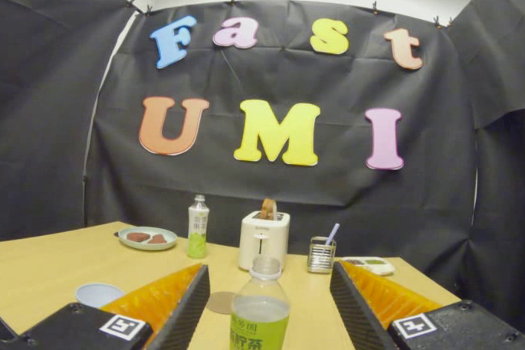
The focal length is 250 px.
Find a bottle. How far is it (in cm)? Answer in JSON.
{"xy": [259, 317], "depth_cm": 18.7}
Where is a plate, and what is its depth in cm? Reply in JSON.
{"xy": [147, 238], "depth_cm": 69.1}
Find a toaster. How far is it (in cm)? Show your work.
Location: (264, 239)
Edges: (239, 239), (287, 242)
Size in the image = √((287 - 239)² + (242 - 239)²) = 48 px
Physical size ≈ 12.5 cm
Depth = focal length · physical size / size in the image = 250 · 12.5 / 48 = 65.1 cm
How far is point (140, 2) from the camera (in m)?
1.02
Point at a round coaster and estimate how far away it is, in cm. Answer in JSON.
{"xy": [220, 302], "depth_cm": 40.0}
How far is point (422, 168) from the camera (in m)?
0.85
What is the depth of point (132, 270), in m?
0.46
